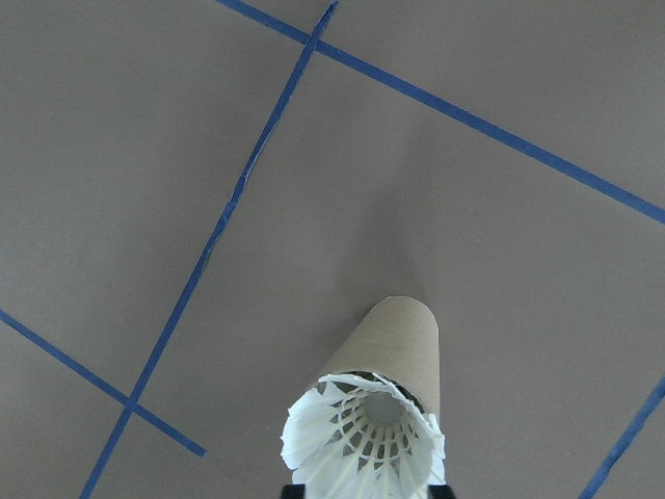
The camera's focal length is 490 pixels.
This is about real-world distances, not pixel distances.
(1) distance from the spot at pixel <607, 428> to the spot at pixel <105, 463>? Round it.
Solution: ~47cm
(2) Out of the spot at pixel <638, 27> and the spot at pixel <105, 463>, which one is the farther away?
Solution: the spot at pixel <105, 463>
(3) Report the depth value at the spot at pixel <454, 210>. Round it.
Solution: ~41cm
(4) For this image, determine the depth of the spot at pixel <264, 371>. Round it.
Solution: ~45cm
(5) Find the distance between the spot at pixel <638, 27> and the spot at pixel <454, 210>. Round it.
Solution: ~19cm
